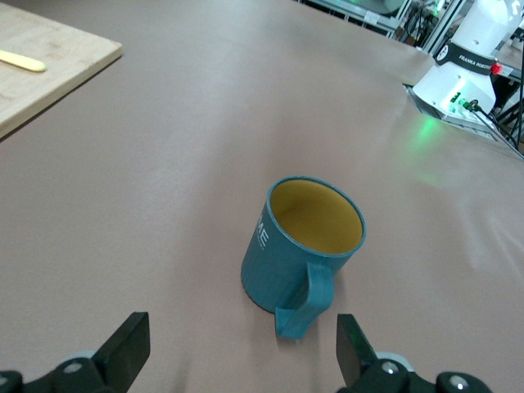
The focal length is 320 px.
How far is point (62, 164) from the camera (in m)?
0.323
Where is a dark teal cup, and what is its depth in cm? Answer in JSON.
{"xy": [309, 229], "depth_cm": 28.6}
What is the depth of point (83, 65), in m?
0.441
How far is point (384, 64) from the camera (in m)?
1.024
